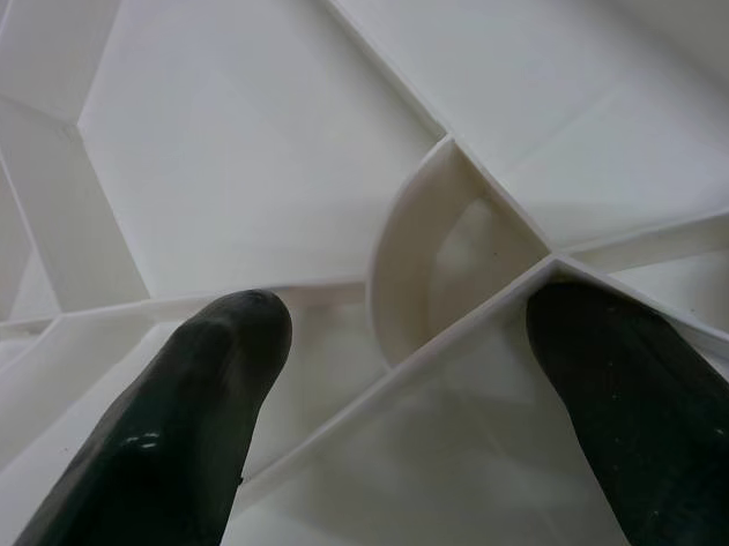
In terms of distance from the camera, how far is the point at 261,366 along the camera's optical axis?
88mm

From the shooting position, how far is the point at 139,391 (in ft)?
0.203

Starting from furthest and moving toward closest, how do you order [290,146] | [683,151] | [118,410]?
[290,146] → [683,151] → [118,410]

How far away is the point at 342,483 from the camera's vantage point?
4.27 inches

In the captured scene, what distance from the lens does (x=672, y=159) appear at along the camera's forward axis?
93 mm

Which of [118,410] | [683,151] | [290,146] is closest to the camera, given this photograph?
[118,410]

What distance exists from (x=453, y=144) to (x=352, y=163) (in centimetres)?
2.9

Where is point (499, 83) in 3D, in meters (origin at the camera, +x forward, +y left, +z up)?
(0.112, -0.032, 0.046)

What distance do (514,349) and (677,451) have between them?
4.3 centimetres

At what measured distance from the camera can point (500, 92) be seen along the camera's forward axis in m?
0.111

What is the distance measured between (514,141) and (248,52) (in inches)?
3.81

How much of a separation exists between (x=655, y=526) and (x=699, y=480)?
0.034ft

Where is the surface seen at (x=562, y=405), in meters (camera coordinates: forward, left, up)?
(0.093, -0.039, -0.026)

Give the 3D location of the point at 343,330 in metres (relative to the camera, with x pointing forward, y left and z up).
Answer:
(0.114, 0.005, -0.014)

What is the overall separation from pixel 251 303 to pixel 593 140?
0.264ft

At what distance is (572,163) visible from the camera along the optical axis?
0.101m

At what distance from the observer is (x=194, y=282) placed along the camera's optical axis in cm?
14.7

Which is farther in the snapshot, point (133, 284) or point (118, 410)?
point (133, 284)

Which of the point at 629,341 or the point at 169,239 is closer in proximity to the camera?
the point at 629,341

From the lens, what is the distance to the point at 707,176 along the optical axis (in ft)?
0.294

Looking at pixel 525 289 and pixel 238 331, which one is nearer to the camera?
pixel 238 331

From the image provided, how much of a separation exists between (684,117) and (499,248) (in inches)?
1.78

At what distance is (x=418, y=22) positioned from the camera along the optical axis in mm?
123
